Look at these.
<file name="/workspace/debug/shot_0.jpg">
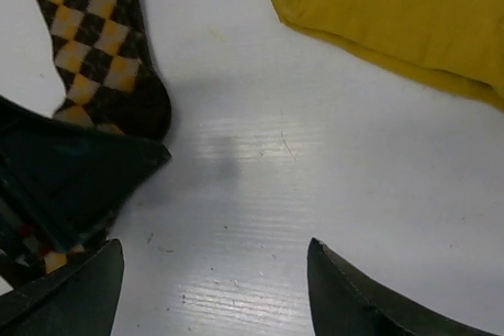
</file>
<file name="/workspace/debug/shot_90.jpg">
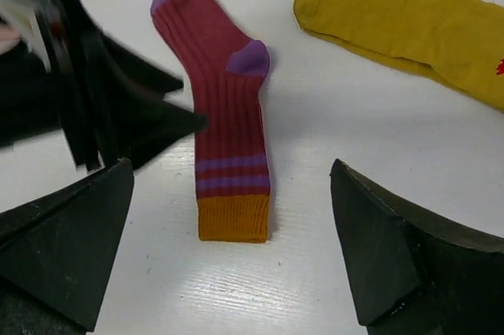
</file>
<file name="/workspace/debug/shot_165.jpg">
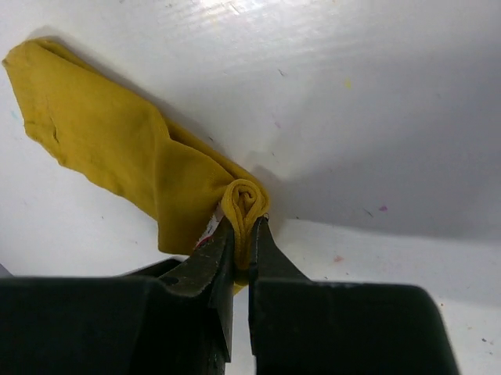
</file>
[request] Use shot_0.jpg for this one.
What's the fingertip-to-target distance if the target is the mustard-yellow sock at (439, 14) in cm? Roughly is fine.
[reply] Approx. 20 cm
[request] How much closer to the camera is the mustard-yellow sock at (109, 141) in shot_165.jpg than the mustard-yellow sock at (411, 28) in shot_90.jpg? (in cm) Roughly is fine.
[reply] 16 cm
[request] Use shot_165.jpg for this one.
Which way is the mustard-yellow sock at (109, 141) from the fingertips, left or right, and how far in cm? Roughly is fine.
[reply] 7 cm to the left
